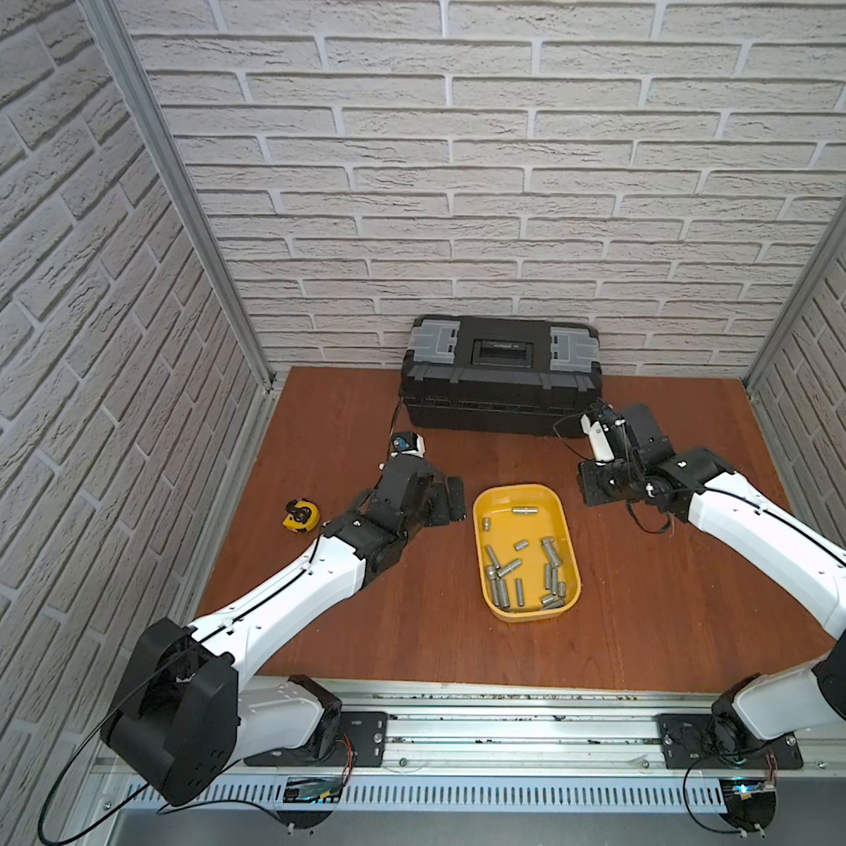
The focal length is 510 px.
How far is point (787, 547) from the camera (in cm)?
49.0
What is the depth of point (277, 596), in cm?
49.6
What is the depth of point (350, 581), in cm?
56.3
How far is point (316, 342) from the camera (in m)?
1.197
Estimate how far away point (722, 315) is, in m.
1.140
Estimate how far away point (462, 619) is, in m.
0.876
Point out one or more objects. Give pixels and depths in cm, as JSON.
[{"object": "black plastic toolbox", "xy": [469, 374], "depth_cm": 100.5}]
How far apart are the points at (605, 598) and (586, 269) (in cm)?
64.5
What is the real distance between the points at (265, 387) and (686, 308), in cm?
101.2
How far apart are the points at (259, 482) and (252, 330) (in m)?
0.354
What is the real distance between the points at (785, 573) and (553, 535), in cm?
50.3
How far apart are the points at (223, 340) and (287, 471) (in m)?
0.314
